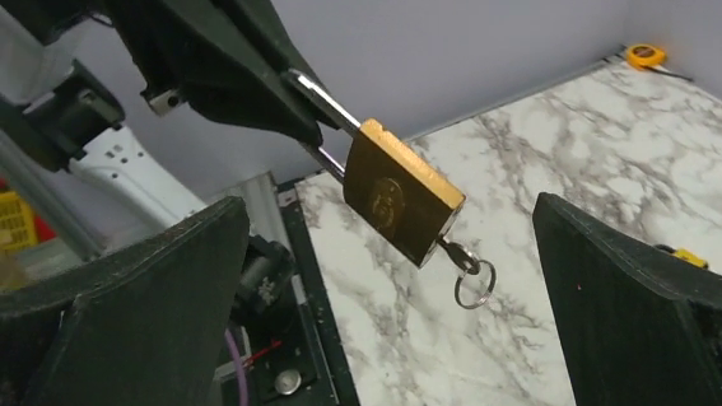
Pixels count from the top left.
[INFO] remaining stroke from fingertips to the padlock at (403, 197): 31 mm
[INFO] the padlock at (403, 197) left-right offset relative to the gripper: Right by 3 mm
